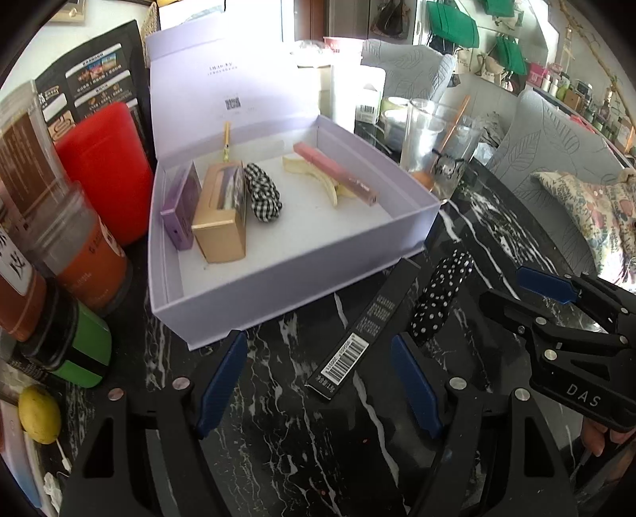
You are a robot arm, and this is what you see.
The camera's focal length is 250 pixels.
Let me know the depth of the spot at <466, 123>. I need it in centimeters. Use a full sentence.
Along the camera's viewing axis, the spot at <466, 123> is 20.4 centimeters out.
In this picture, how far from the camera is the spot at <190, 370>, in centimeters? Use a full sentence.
In this image, the depth of the spot at <190, 370> is roughly 15.0 centimeters.
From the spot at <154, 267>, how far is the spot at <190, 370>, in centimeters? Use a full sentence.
From the spot at <154, 267> to the spot at <190, 370> it is 7.8 centimeters.
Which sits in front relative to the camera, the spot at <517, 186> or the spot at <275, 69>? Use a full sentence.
Of the spot at <275, 69> and the spot at <517, 186>, the one nearer the lens is the spot at <275, 69>.
